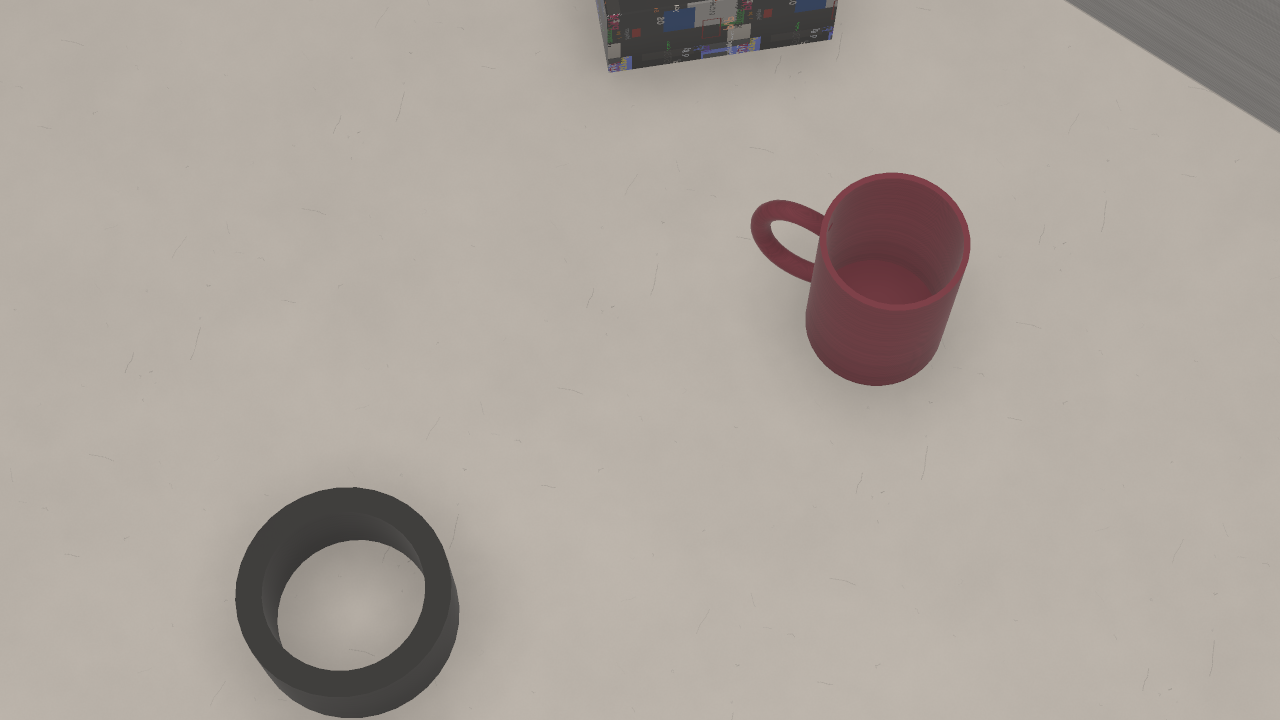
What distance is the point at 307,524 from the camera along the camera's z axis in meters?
1.056

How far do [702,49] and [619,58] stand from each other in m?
0.044

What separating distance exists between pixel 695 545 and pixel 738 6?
27.7 centimetres

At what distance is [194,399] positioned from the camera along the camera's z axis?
1.126m

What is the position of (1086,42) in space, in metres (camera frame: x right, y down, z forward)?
(0.238, -0.169, 1.196)

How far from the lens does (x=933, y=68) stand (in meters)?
1.190

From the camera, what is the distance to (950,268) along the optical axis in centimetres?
108.7

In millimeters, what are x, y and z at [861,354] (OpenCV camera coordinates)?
(108, -3, 1091)

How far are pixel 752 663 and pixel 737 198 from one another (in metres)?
0.246

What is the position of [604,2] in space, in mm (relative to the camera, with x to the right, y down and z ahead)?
(-18, -181, 1136)

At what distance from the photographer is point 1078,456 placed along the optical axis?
3.656 feet

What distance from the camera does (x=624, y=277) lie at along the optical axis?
114.9 cm

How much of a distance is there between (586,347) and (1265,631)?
361mm

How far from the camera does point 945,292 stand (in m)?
1.035

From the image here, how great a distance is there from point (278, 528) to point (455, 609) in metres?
0.092

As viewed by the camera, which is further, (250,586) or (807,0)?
(807,0)

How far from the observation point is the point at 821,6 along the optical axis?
45.66 inches

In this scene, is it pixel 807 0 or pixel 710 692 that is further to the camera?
pixel 807 0

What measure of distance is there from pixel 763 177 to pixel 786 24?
81 mm

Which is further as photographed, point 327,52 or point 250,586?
point 327,52

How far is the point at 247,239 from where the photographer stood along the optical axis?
1156 millimetres
